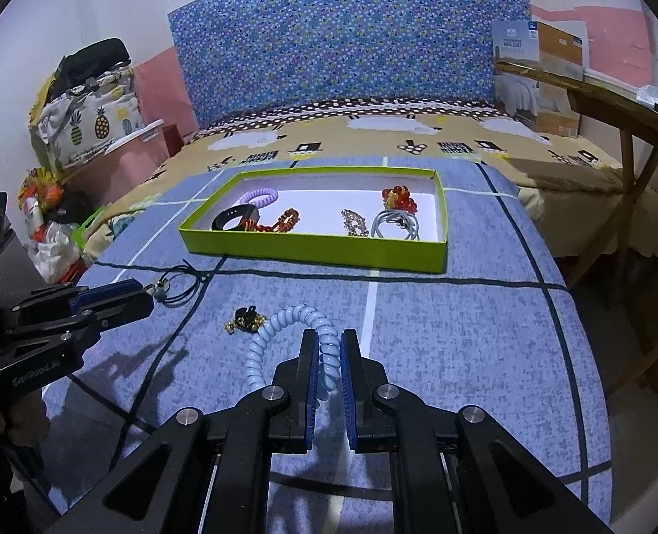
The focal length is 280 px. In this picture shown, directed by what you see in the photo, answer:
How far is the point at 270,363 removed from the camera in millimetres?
181

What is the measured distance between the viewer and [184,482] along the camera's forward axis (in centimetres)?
4.0

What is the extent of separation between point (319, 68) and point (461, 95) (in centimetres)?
74.2

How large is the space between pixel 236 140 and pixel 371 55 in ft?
2.587

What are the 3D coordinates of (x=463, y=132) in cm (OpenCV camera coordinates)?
(45.3, -45.3, 77.6)

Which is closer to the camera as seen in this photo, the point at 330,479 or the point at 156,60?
the point at 330,479

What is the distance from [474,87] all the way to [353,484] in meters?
1.608

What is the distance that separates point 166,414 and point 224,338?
7.7 centimetres

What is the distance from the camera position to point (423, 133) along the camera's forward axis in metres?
0.773

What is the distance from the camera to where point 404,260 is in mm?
224

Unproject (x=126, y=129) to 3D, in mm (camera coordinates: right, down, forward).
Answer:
(-846, -582, 823)

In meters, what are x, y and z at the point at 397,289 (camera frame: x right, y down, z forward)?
(0.054, 0.018, 0.217)

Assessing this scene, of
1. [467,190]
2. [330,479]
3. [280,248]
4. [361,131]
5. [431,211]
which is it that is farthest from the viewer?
[361,131]

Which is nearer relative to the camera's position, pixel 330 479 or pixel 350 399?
pixel 350 399

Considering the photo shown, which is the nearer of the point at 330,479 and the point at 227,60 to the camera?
the point at 330,479

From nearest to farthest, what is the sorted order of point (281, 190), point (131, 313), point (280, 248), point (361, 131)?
point (131, 313)
point (280, 248)
point (281, 190)
point (361, 131)

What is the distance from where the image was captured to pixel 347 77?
115.3 cm

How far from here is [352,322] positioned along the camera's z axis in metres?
0.199

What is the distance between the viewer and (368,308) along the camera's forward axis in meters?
0.207

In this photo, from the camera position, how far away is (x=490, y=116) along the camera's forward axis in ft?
3.171

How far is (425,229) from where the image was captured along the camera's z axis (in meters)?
0.272

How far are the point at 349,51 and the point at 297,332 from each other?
1404 millimetres

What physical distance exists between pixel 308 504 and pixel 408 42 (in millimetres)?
1557
